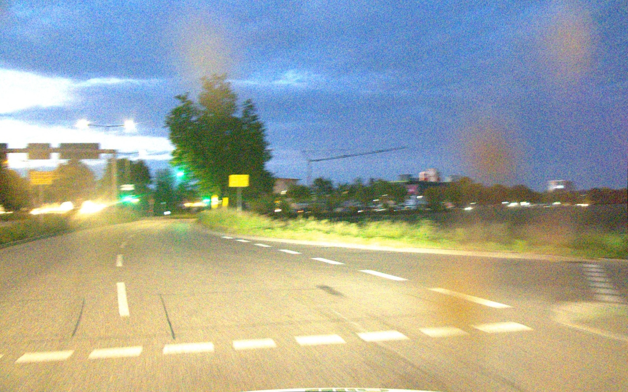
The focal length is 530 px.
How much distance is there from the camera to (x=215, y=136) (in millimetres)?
38825

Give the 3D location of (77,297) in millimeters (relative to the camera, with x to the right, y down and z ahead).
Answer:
(-3984, 1643, 8689)

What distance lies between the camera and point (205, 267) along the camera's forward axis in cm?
1248

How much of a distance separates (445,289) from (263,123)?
33.2 m

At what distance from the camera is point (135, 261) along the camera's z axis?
46.4 ft

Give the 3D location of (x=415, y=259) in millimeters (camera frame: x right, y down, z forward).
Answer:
(2461, 1617, 13510)

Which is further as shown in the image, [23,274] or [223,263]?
[223,263]

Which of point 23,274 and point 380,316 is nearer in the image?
point 380,316

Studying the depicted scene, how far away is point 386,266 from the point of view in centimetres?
1223

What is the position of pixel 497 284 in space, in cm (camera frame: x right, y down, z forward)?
(312, 152, 926)

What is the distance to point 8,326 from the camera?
6792 mm

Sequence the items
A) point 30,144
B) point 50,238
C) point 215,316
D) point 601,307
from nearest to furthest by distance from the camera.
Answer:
point 601,307, point 215,316, point 50,238, point 30,144

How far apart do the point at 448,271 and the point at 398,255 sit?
3648 mm

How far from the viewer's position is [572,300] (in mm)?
7616

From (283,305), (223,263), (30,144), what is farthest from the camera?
(30,144)

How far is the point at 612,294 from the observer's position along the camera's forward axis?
313 inches

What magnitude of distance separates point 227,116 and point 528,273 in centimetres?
3588

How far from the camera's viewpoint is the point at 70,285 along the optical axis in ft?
32.9

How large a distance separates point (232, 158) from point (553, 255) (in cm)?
2978

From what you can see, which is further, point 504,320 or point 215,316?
point 215,316

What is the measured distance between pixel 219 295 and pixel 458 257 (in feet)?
24.3

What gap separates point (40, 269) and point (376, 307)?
29.0 feet

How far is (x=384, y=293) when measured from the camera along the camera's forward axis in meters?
8.50
